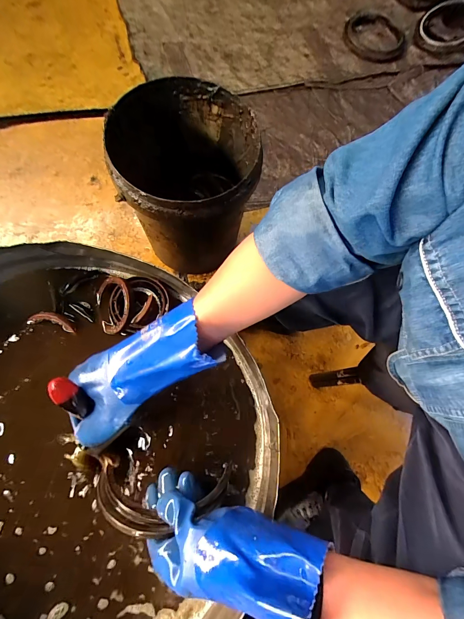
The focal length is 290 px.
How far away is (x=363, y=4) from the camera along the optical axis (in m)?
0.914

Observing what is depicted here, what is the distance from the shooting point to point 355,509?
1.443 ft

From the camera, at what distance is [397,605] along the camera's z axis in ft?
0.788

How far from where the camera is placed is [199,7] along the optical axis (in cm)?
86.8

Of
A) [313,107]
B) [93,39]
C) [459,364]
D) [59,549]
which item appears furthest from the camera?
[93,39]

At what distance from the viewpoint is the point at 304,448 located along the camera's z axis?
0.692m

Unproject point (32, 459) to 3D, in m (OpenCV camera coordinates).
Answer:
(-0.274, 0.206, 0.394)

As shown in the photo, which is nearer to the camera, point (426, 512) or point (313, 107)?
point (426, 512)

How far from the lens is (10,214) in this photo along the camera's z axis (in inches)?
33.11

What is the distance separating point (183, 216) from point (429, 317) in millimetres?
407

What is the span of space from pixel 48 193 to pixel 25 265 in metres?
0.542

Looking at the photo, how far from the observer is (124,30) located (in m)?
0.974

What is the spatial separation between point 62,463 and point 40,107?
1.100 metres

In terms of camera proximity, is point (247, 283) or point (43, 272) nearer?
point (247, 283)

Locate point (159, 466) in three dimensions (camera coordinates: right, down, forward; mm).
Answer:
(-100, 216, 395)

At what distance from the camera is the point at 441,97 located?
0.578ft

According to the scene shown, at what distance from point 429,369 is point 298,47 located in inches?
38.40

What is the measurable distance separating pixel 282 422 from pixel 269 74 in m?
0.955

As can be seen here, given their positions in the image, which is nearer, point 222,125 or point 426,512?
point 426,512

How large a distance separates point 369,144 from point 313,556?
1.204ft

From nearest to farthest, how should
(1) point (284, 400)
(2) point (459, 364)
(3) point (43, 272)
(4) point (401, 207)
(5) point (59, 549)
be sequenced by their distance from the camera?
(4) point (401, 207) < (2) point (459, 364) < (5) point (59, 549) < (3) point (43, 272) < (1) point (284, 400)

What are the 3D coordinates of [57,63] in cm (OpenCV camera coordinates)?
(-59.8, -84.0, 98.1)

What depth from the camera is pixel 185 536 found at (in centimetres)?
29.4
